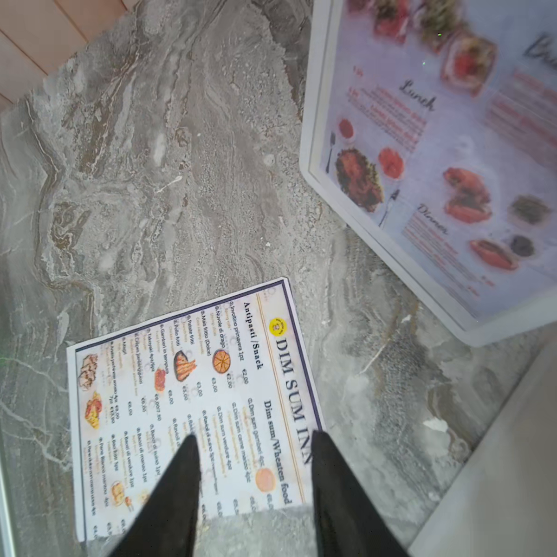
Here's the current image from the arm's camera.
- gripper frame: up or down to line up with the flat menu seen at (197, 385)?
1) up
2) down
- 2)
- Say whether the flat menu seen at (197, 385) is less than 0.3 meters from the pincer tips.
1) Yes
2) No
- 1)
